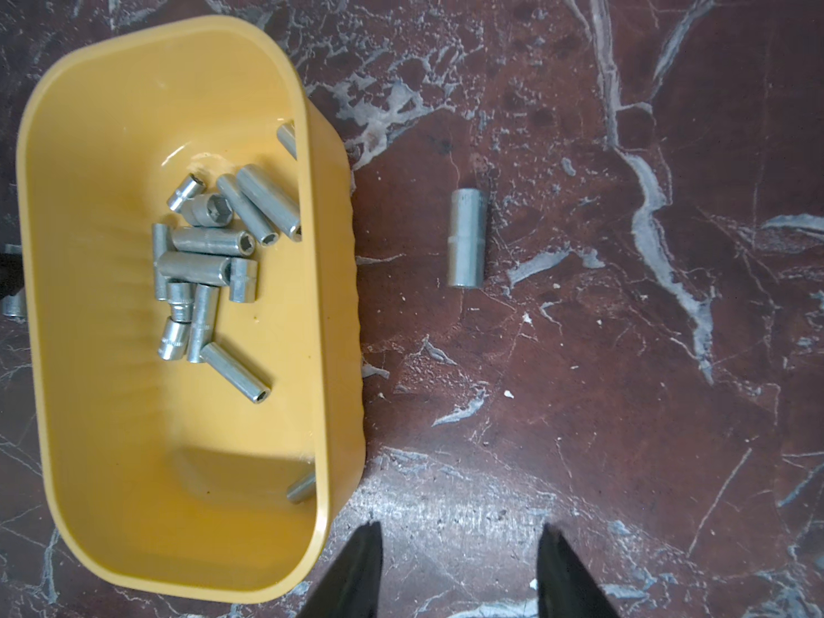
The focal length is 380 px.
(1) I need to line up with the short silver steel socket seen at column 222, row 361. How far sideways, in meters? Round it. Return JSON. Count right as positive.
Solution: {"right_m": -0.14}
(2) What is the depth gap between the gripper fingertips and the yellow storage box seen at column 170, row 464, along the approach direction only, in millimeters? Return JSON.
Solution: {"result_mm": 119}
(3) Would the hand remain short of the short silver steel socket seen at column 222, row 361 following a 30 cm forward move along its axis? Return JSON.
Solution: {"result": false}
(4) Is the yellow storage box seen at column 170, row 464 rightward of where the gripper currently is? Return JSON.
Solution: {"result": false}
